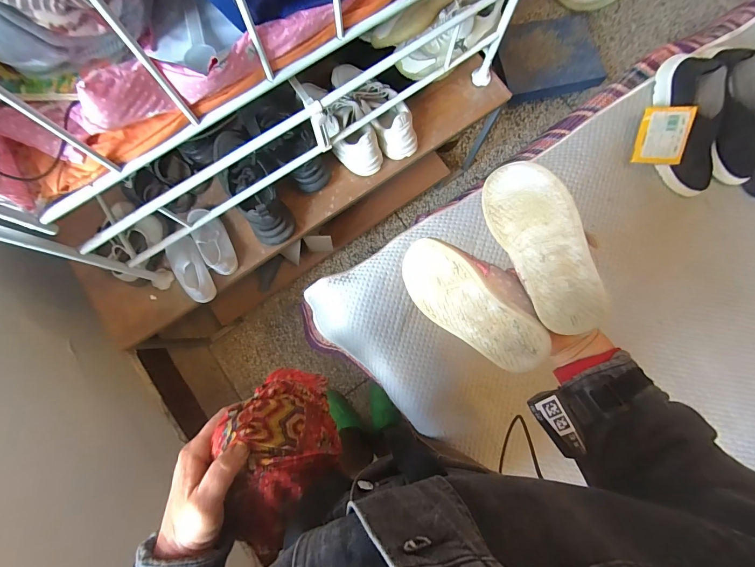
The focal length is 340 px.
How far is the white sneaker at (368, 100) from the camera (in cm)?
84.5
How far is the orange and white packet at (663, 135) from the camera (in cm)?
71.4
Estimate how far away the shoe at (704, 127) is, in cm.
74.3
